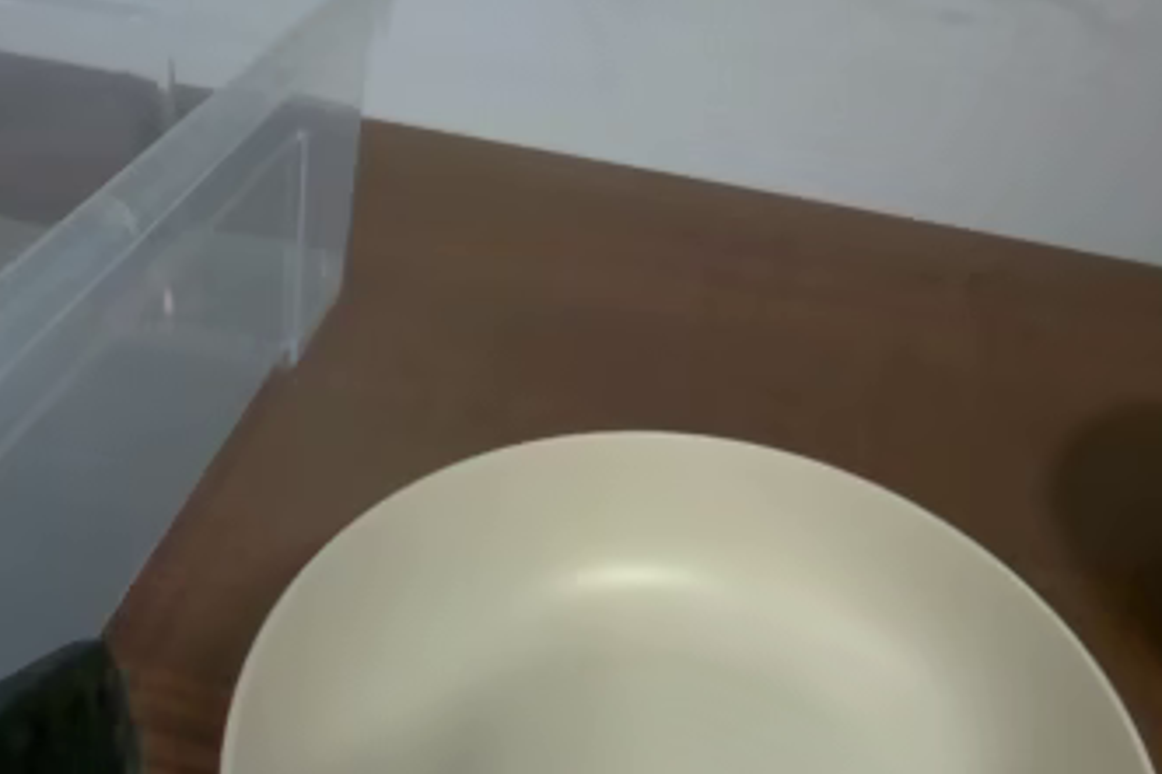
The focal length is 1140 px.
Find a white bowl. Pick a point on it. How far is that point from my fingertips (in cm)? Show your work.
Where the fingertips would meet: pixel (677, 704), depth ~ 9.5 cm
White bowl: pixel (656, 688), depth ~ 30.7 cm
Forward = object depth - fingertip depth = 30.7 - 9.5 = 21.2 cm
Right of the fingertips ~ -0.6 cm
Down from the fingertips ~ 7.4 cm
Distance = sqrt(forward**2 + right**2 + down**2) = sqrt(21.2**2 + (-0.6)**2 + 7.4**2) = 22.5 cm
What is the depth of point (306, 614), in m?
0.259
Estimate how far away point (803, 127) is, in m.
0.612
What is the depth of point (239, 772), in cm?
22.4
